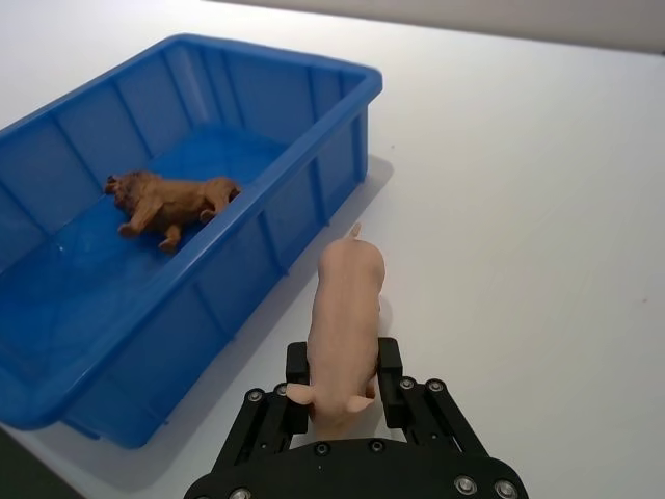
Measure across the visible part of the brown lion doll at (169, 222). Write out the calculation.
Real size: about 4.7 cm
Opposite edges: (167, 252), (173, 179)
Size in pixels = sqrt((173 - 167)^2 + (252 - 179)^2) = 73 px
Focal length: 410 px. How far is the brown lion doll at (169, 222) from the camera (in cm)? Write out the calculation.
Depth = focal length * real size / size in pixels = 410 * 4.7 / 73 = 26.4 cm
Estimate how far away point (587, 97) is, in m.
0.336
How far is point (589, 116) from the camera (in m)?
0.317
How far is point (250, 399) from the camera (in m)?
0.144
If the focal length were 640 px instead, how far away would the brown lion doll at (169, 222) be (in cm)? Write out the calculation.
Depth = focal length * real size / size in pixels = 640 * 4.7 / 73 = 41.2 cm
